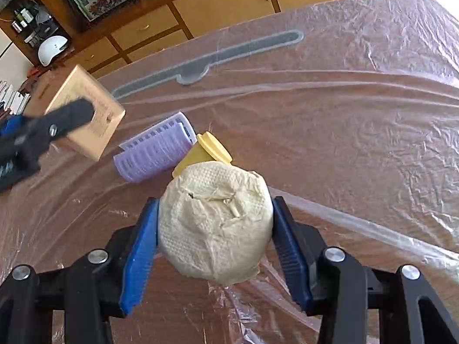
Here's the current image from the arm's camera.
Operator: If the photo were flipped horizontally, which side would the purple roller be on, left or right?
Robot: Right
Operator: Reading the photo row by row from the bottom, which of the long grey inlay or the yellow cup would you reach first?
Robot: The yellow cup
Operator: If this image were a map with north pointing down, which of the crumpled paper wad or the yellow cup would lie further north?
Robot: The crumpled paper wad
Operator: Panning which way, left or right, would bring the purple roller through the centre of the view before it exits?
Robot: Left
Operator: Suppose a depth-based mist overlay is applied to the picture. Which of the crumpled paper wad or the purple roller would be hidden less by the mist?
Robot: The crumpled paper wad
